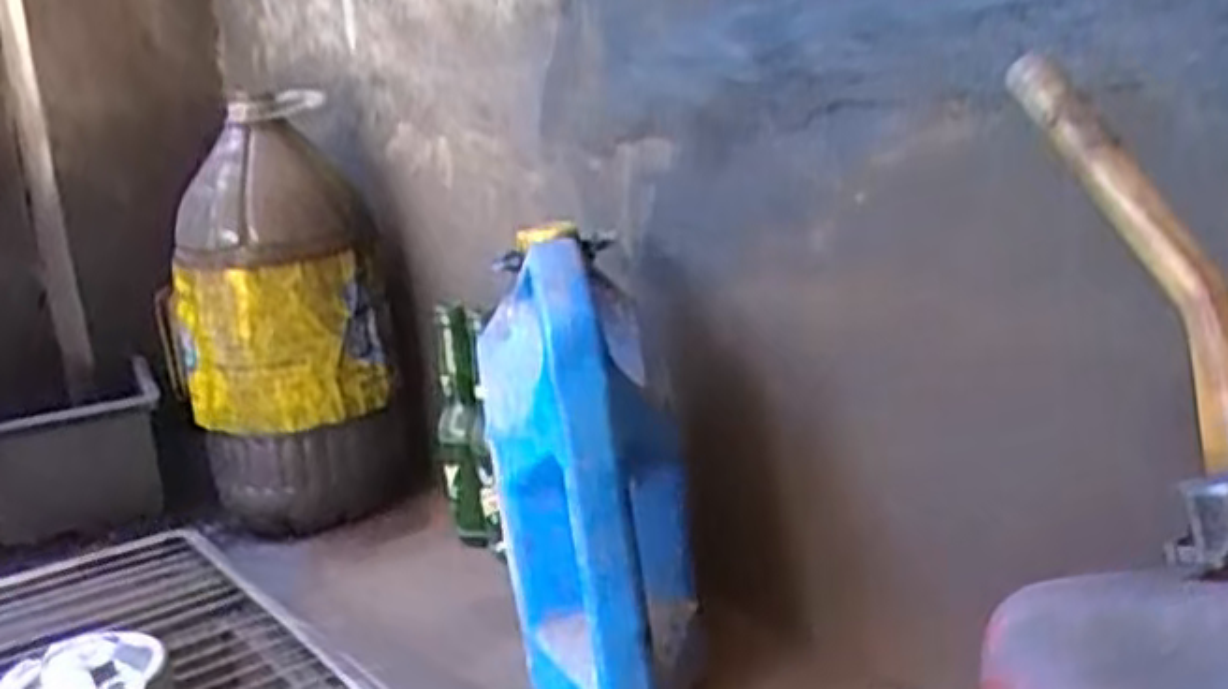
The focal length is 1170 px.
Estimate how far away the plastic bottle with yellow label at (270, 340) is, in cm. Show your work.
Endpoints: (247, 94), (309, 533)
True size ≈ 41.0 cm
Size in the image = sqrt((309 - 247)^2 + (533 - 94)^2) = 443 px
Depth = focal length * true size / size in the image = 1170 * 41.0 / 443 = 108.3 cm
